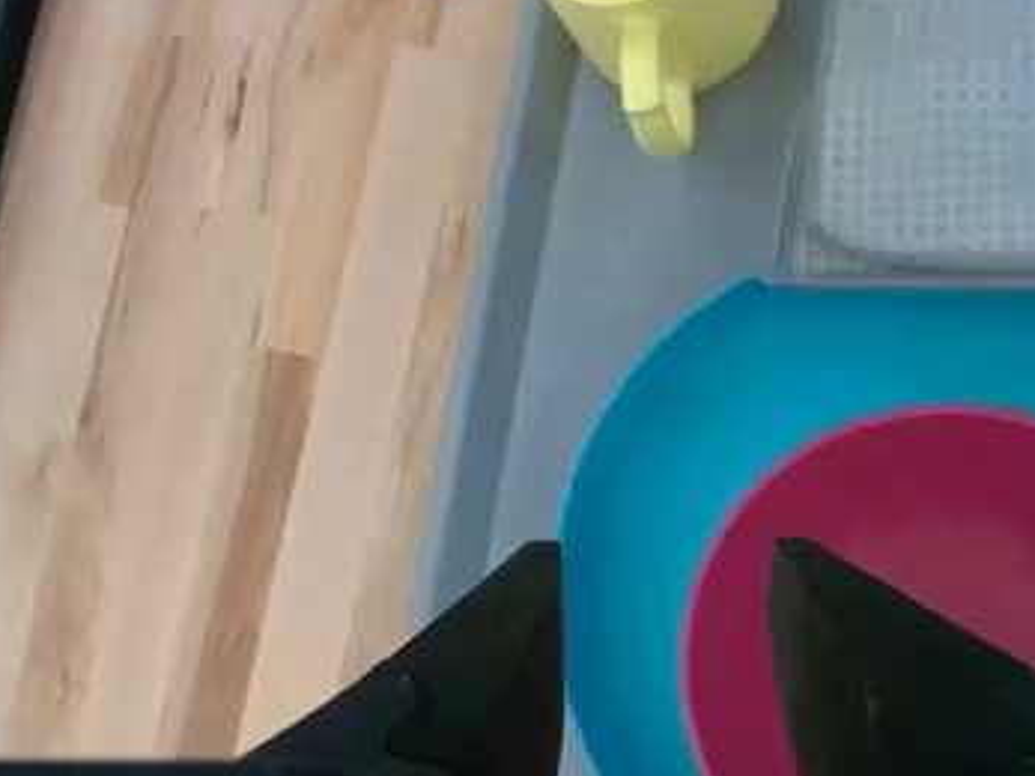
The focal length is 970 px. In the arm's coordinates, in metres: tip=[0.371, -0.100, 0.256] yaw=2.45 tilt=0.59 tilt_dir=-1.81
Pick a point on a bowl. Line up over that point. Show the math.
Bowl: at (1000, 613)
Where the gripper would land: (817, 587)
Gap right in the image ≈ 0.059 m
Gap up in the image ≈ -0.008 m
Image right, in the arm's axes = (cos(yaw), sin(yaw)) = (cos(2.45), sin(2.45)) = (-0.770, 0.638)
Image up, in the arm's axes = (-sin(yaw), cos(yaw)) = (-0.638, -0.770)
Move = gap right * image right + gap up * image up = 0.059 * (-0.770, 0.638) + (-0.008) * (-0.638, -0.770) = (-0.040, 0.044) m
Target = tip + move = (0.371, -0.100) + (-0.040, 0.044) = (0.331, -0.056) m
Length of the move = sqrt((-0.040)^2 + 0.044^2) = 0.059 m
Lined up before moving (within 0.02 m)? 0.059 >= 0.02, so no
